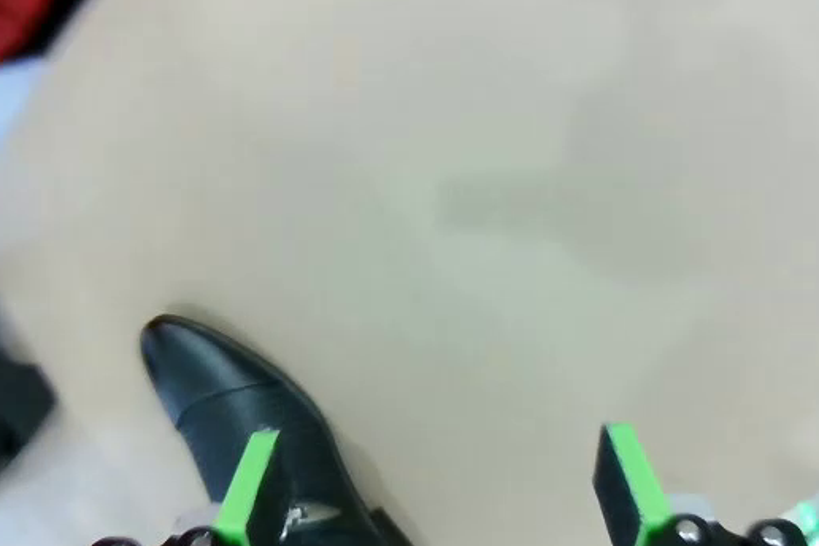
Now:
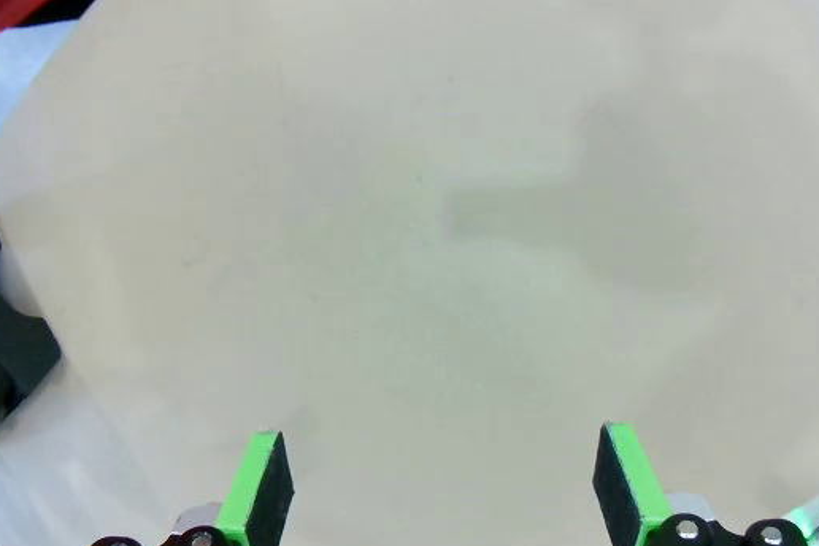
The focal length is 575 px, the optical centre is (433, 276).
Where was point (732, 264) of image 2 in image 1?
[706, 272]
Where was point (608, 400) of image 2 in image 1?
[590, 416]
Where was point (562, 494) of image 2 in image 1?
[552, 509]
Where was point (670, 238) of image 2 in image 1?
[640, 252]
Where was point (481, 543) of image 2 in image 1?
out of view
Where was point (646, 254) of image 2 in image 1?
[616, 269]
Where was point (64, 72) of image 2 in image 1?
[34, 123]
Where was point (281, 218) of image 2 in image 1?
[252, 256]
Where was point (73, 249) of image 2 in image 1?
[59, 297]
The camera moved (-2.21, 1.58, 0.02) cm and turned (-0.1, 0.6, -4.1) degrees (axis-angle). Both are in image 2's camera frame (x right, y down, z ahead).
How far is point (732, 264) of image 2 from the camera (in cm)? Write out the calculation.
Match in image 1: (706, 272)
Lens distortion: too large to triangulate
Depth by eye ≈ 31.0 cm
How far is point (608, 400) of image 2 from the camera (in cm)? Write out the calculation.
Match in image 1: (590, 416)
Lens distortion: too large to triangulate
Depth by eye ≈ 34.7 cm
